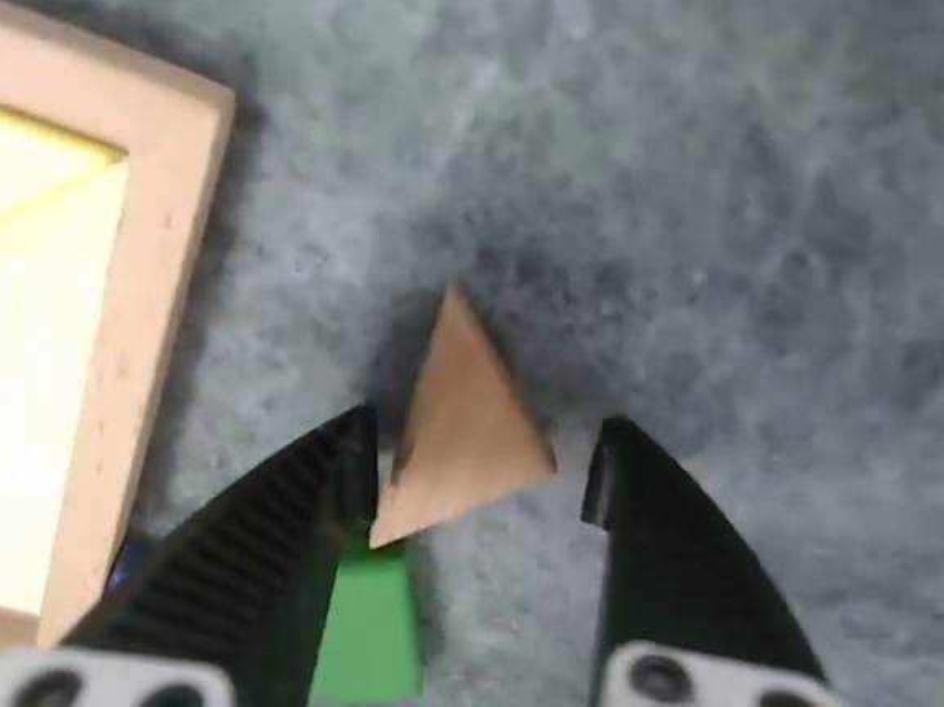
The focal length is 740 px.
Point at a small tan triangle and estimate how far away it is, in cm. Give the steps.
Position in the image: (472, 448)
Edge pixels: (410, 416), (554, 461)
Size in pixels = √((554 - 410)² + (461 - 416)²) = 151 px
Real size ≈ 2.3 cm
Distance = focal length · real size / size in pixels = 740 · 2.3 / 151 = 11.3 cm
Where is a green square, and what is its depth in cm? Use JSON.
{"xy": [370, 661], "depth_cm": 13.8}
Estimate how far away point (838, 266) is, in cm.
10.7
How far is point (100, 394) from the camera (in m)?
0.110
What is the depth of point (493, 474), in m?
0.113
